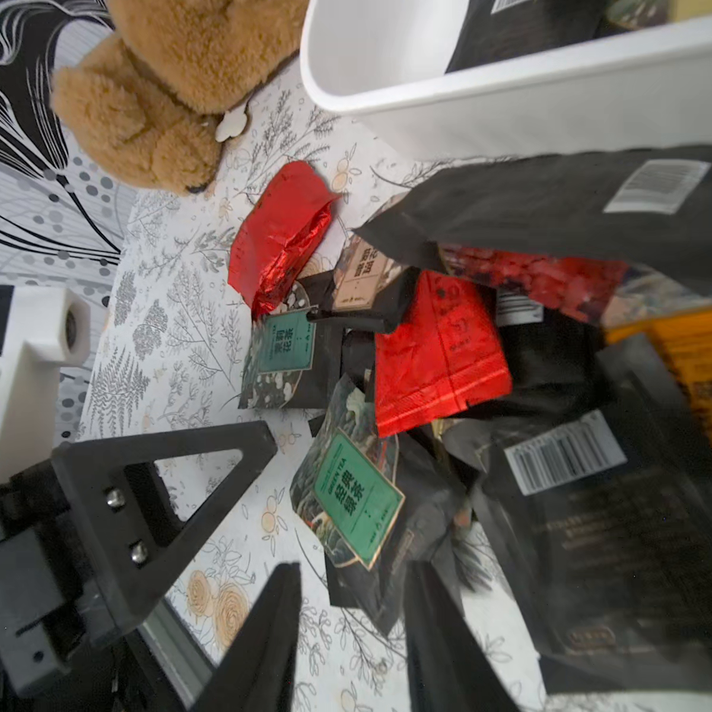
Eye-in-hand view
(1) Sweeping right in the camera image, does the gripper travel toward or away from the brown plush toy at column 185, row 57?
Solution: away from
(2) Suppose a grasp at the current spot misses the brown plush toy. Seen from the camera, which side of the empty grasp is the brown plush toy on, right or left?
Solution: left
